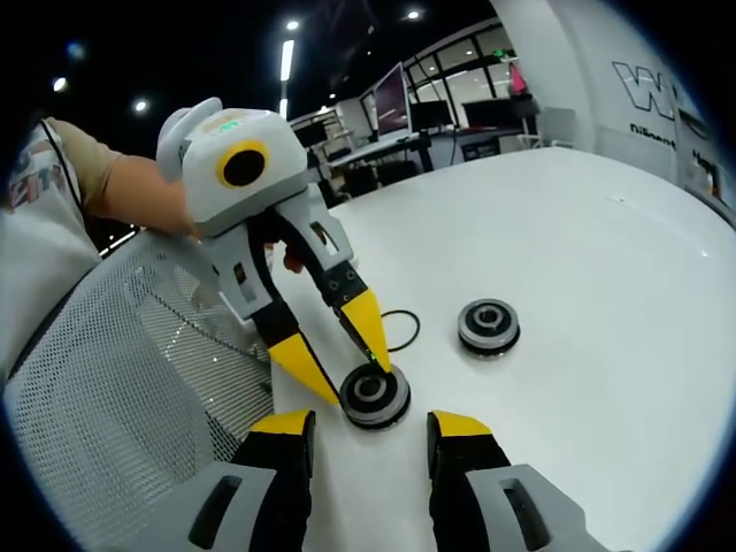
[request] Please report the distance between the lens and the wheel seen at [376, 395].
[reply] 12.8 centimetres or so.
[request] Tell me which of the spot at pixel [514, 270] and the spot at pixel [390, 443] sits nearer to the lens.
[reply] It looks like the spot at pixel [390, 443] is nearer.
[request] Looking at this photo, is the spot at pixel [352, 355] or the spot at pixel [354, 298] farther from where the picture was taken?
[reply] The spot at pixel [352, 355] is the more distant one.
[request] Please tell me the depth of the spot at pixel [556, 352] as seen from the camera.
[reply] 12.5 centimetres.
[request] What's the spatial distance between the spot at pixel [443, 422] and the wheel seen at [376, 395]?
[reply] Around 5.0 centimetres, point to point.
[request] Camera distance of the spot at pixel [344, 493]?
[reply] Close to 9.9 centimetres.
